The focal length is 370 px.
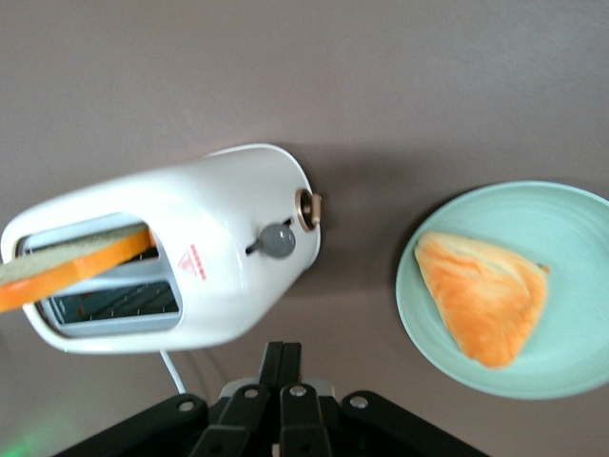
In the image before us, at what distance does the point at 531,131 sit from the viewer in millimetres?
290

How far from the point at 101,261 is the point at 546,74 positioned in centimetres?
34.6

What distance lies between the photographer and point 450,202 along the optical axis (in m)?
0.325

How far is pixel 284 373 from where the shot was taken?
4.85 inches

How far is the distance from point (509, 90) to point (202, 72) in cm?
28.1

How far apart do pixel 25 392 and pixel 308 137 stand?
679 millimetres

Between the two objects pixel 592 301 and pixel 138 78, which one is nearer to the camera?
pixel 592 301

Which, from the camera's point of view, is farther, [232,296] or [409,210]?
[409,210]

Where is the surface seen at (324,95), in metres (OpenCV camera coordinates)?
(0.015, -0.122, 0.334)

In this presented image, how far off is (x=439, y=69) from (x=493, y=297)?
0.190m

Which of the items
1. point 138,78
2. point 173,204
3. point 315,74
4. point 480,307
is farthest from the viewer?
point 138,78

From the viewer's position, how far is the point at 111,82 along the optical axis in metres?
0.403

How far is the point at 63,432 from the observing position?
24.76 inches

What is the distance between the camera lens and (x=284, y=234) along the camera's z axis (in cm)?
23.0

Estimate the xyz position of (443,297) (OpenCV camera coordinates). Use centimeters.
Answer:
(11.4, 5.7, 30.8)

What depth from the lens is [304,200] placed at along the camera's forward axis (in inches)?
12.86

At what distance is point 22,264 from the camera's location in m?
0.248
